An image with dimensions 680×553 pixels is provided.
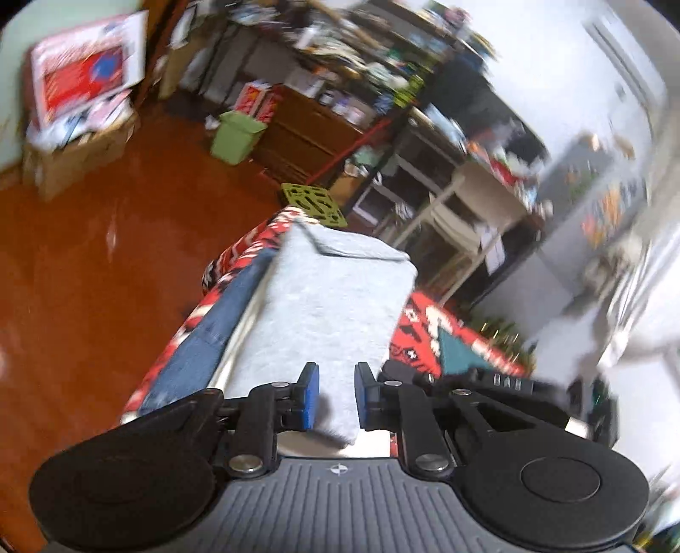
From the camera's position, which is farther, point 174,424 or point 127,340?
point 127,340

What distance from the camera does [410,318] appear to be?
49.9cm

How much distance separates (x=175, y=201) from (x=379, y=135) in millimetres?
1060

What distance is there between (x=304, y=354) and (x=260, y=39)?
7.294 feet

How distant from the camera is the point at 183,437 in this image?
2.53 inches

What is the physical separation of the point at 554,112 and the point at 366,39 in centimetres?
127.2

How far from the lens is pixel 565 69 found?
1.232m

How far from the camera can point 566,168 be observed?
1518 millimetres

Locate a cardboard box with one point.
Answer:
(77, 158)

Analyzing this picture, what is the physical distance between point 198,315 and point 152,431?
9.04 inches

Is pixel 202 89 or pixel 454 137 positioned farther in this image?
pixel 202 89

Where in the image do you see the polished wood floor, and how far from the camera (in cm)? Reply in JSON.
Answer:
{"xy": [85, 277], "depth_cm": 68.5}

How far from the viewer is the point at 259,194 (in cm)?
146.0

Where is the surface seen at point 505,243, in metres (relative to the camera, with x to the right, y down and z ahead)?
(0.972, -0.317, 1.666)

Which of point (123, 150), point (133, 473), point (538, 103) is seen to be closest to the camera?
point (133, 473)

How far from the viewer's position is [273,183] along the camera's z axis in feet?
5.277

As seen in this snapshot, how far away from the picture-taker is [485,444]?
6.3 centimetres

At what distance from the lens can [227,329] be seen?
0.257 meters

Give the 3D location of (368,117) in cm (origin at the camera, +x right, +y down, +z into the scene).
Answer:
(15.0, -95.0, 147.6)
